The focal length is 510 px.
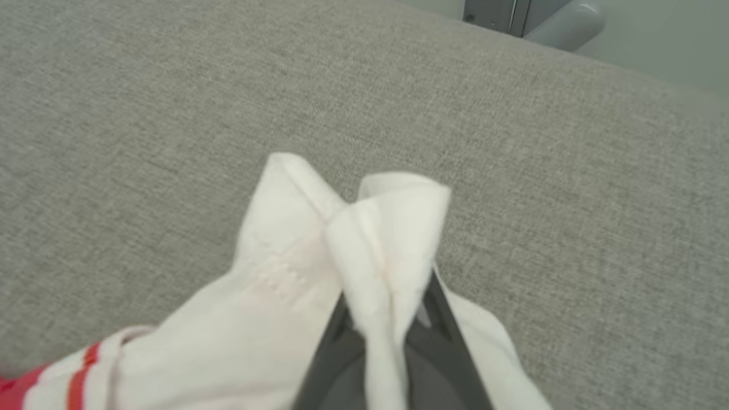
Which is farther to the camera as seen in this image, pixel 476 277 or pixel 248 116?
pixel 248 116

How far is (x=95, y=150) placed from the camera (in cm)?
14.9

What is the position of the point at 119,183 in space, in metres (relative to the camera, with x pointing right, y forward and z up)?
(-0.068, 0.142, 0.006)

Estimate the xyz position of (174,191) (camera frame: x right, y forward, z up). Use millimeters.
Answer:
(-52, 141, 4)

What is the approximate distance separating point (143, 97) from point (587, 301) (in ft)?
0.468

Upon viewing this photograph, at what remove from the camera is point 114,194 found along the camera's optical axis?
14.0 centimetres

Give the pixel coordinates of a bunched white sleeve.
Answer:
(207, 390)

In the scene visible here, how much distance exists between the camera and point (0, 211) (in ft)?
0.448

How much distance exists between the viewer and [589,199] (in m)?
0.144

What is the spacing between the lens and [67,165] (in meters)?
0.146

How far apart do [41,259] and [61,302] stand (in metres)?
0.015

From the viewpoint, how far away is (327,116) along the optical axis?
16.0 centimetres

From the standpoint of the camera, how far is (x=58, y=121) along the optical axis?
156mm

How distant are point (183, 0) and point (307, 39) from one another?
54mm

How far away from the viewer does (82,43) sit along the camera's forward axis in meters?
0.178

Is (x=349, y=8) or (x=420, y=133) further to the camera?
(x=349, y=8)

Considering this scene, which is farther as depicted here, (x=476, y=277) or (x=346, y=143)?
(x=346, y=143)

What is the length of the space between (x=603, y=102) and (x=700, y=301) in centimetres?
7.5
